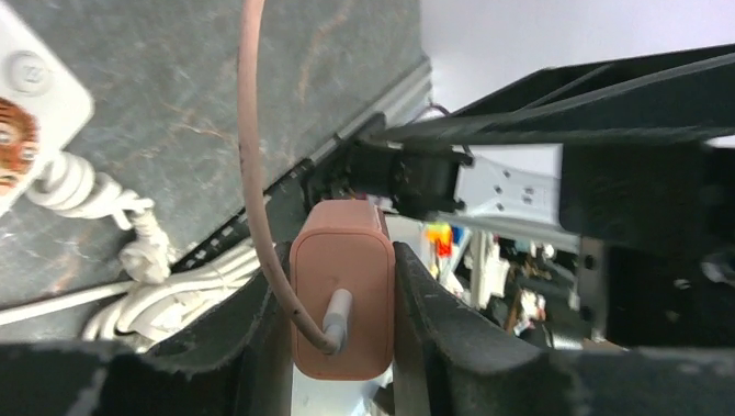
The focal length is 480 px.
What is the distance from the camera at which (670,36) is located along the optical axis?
2.046 feet

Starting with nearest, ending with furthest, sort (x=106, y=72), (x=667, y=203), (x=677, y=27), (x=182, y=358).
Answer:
(x=182, y=358)
(x=667, y=203)
(x=106, y=72)
(x=677, y=27)

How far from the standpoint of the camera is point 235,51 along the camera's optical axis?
0.370 metres

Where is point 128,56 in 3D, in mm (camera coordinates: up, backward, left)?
(95, -286, 149)

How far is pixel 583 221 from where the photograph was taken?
0.570 ft

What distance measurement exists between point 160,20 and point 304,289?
25.9cm

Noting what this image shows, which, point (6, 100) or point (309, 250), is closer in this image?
point (309, 250)

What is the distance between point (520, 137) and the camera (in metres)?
0.127

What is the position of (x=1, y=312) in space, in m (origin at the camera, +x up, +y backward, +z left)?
(-0.055, -0.245, 0.195)

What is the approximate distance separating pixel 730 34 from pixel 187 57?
25.59 inches

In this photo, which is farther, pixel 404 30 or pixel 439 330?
pixel 404 30

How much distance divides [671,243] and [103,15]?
300 millimetres

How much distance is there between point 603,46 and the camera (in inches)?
26.13

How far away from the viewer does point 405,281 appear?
0.112 m

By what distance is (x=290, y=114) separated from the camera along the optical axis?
1.494 feet

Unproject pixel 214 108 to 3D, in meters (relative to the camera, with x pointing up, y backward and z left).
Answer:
(0.078, -0.362, 0.120)

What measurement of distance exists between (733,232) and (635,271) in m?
0.036

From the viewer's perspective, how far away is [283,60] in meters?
0.428

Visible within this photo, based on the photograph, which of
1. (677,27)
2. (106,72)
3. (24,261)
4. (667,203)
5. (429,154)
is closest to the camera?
(667,203)

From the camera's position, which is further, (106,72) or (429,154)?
(429,154)

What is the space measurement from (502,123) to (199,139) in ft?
0.925

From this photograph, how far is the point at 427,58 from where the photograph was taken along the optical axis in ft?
2.556

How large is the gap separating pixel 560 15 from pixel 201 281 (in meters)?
0.598
